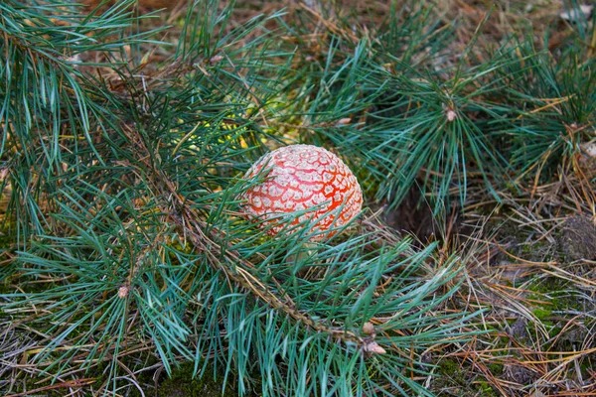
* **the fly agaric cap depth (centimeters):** 46.5
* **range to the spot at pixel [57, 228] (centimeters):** 50.8
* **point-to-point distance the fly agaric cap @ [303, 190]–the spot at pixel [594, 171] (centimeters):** 22.2
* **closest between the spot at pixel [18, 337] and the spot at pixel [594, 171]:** spot at pixel [18, 337]
